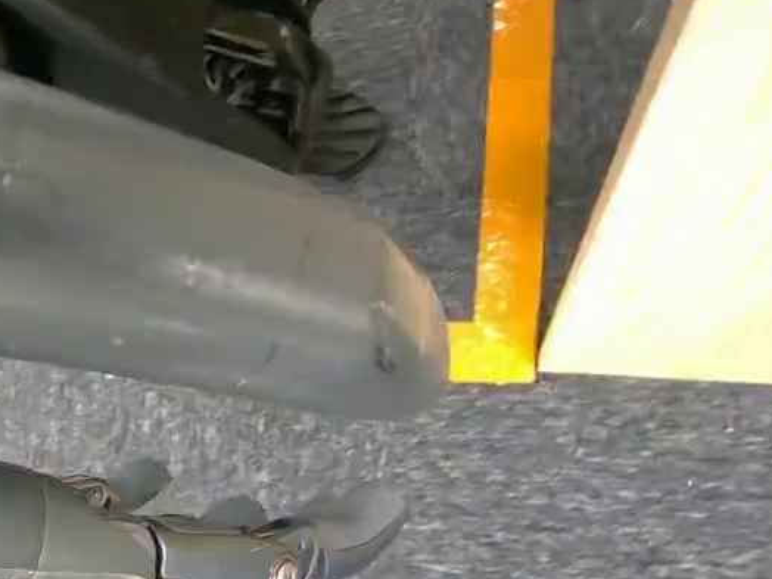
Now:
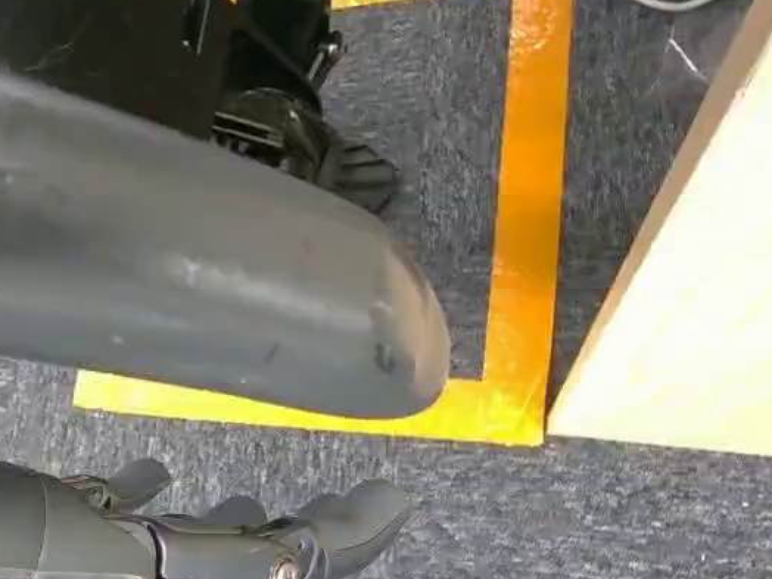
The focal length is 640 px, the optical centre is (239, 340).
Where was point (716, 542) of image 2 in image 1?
[703, 468]
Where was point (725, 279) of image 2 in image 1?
[709, 170]
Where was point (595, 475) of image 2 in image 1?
[586, 408]
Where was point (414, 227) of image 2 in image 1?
[404, 173]
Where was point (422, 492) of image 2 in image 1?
[417, 433]
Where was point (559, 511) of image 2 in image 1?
[551, 446]
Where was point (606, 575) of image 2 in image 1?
[598, 504]
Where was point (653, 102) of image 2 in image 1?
[638, 39]
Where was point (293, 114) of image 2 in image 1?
[286, 32]
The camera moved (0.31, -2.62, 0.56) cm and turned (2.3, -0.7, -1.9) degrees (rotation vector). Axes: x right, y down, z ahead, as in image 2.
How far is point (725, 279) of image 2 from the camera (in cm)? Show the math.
Match in image 1: (709, 170)
Lens distortion: small
Corrected for the turn = (709, 170) rotated by (-2.3, 0.7, 1.9) degrees = (722, 212)
Disparity in y = 212 - 279 = -67 px
Pixels from centre = 212 - 340 = -128 px
Depth = (focal length · move down - pixels from centre · move ahead) / disparity = (640 · (-2.62) - (-128) · 0.56) / (-67) = (-1676.8 - (-71.68)) / (-67) = -1605.12 / (-67) = 24.0 cm
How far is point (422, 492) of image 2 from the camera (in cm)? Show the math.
Match in image 1: (417, 433)
Lens distortion: small
Corrected for the turn = (417, 433) rotated by (-2.3, 0.7, 1.9) degrees = (423, 466)
Disparity in y = 466 - 492 = -26 px
Pixels from centre = 466 - 340 = 126 px
Depth = (focal length · move down - pixels from centre · move ahead) / disparity = (640 · (-2.62) - 126 · 0.56) / (-26) = (-1676.8 - 70.56) / (-26) = -1747.36 / (-26) = 67.2 cm
